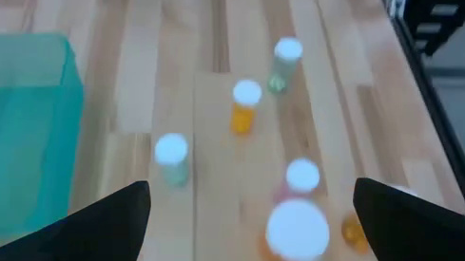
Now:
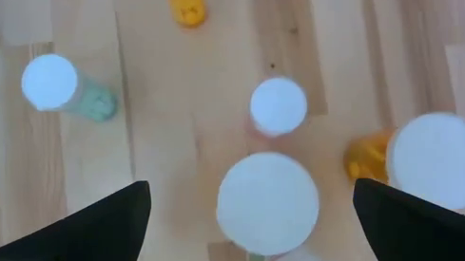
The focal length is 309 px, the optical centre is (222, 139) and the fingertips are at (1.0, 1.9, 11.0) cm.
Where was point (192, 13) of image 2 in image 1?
[242, 127]
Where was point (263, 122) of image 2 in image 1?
[294, 182]
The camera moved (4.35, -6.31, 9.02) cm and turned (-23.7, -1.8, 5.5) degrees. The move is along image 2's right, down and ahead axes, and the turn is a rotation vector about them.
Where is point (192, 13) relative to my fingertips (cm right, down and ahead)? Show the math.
Match in image 1: (242, 127)
Lens distortion: small
Without the rotation = (242, 127) rotated by (23.7, 1.8, -5.5) degrees = (247, -14)
Parallax in x = 247 - 192 = 55 px
Pixels from centre = 247 - 222 = 25 px
Depth = (focal length * move right - pixels from centre * move ahead) / parallax = (309 * 4.35 - 25 * 9.02) / 55 = (1344.15 - 225.5) / 55 = 1118.65 / 55 = 20.3 cm
Right of the camera = (x - centre x) * depth / focal length = (192 - 222) * 20.3 / 309 = -2.0 cm
Down from the camera = (y - centre y) * depth / focal length = (13 - 139) * 20.3 / 309 = -8.3 cm
From the fingertips = (right, down, depth) - fingertips = (-2.0, -8.3, 20.3) - (1.0, 1.9, 11.0) = (-3.0, -10.2, 9.3) cm
If I closed now, would that point be between the fingertips? no
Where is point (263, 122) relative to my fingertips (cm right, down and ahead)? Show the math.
Match in image 1: (294, 182)
Lens distortion: small
Without the rotation = (294, 182) rotated by (23.7, 1.8, -5.5) degrees = (305, 44)
Parallax in y = 44 - 122 = -78 px
Pixels from centre = 44 - 139 = -95 px
Depth = (focal length * move down - pixels from centre * move ahead) / parallax = (309 * (-6.31) - (-95) * 9.02) / (-78) = (-1949.79 - (-856.9)) / (-78) = -1092.89 / (-78) = 14.0 cm
Right of the camera = (x - centre x) * depth / focal length = (263 - 222) * 14.0 / 309 = 1.9 cm
Down from the camera = (y - centre y) * depth / focal length = (122 - 139) * 14.0 / 309 = -0.8 cm
From the fingertips = (right, down, depth) - fingertips = (1.9, -0.8, 14.0) - (1.0, 1.9, 11.0) = (0.9, -2.7, 3.0) cm
If I closed now, would that point be between the fingertips? no
